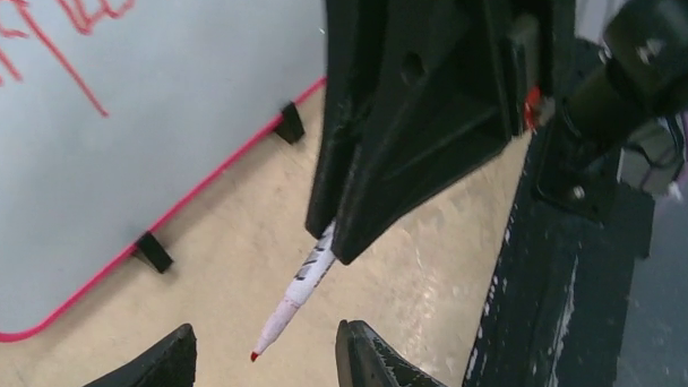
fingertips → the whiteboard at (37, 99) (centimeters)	18
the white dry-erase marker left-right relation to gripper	right
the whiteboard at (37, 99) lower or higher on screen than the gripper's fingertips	higher
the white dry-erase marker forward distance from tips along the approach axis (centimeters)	5
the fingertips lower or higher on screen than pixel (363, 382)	higher
